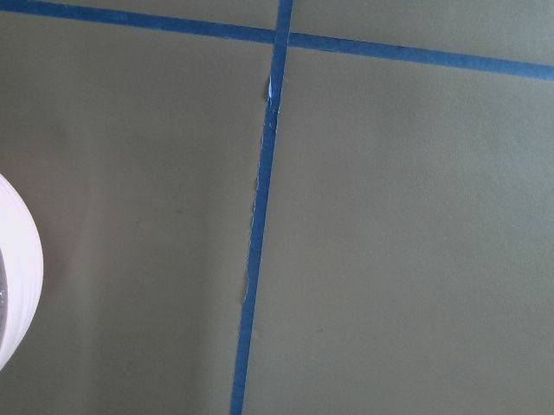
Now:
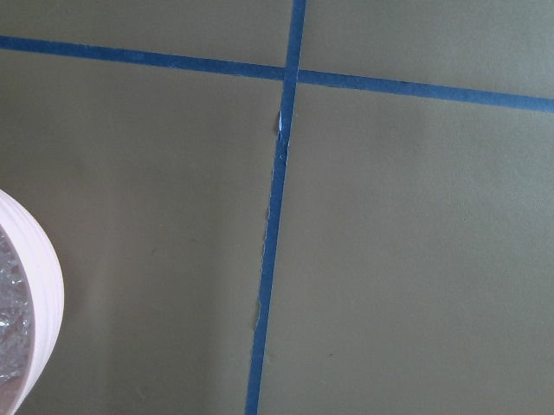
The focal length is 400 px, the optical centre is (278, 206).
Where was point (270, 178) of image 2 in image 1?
[259, 147]
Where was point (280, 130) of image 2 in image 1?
[270, 97]
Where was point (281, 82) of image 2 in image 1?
[271, 46]
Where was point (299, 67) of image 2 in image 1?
[291, 30]
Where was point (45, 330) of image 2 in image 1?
[20, 302]
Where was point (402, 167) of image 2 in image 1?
[397, 136]
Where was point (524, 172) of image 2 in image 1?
[523, 143]
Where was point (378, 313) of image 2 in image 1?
[370, 288]
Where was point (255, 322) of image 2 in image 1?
[243, 297]
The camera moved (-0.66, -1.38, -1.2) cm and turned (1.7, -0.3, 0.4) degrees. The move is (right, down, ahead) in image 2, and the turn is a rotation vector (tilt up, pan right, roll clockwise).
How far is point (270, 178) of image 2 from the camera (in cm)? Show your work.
Same point in image 1: (259, 147)
Lens distortion: small
Corrected for the turn = (259, 147) rotated by (-1.7, 0.3, -0.4) degrees = (261, 159)
Disparity in y = 159 - 178 = -19 px
Pixels from centre = 159 - 206 = -47 px
Depth = (focal length × move down - pixels from centre × move ahead) / disparity = (400 × (-1.38) - (-47) × (-1.2)) / (-19) = (-552 - 56.4) / (-19) = -608.4 / (-19) = 32.0 cm
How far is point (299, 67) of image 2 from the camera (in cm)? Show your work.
Same point in image 1: (291, 30)
Lens distortion: small
Corrected for the turn = (291, 30) rotated by (-1.7, 0.3, -0.4) degrees = (292, 44)
Disparity in y = 44 - 67 = -23 px
Pixels from centre = 44 - 206 = -162 px
Depth = (focal length × move down - pixels from centre × move ahead) / disparity = (400 × (-1.38) - (-162) × (-1.2)) / (-23) = (-552 - 194.4) / (-23) = -746.4 / (-23) = 32.5 cm
